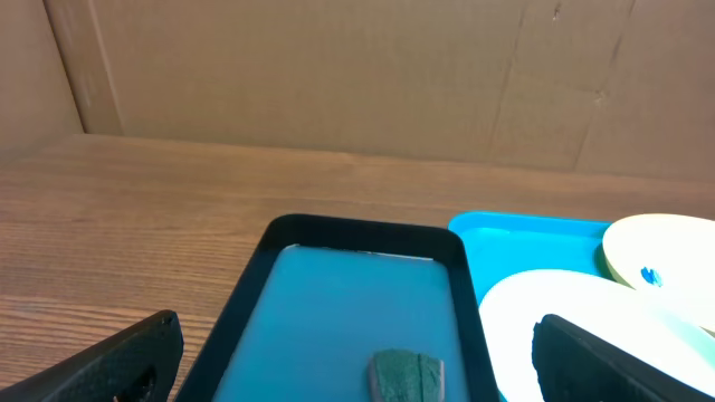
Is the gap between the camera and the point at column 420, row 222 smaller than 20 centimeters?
No.
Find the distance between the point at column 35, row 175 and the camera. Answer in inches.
19.7 inches.
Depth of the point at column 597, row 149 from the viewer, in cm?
58.5 centimeters.
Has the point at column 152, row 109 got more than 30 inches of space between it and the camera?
No.
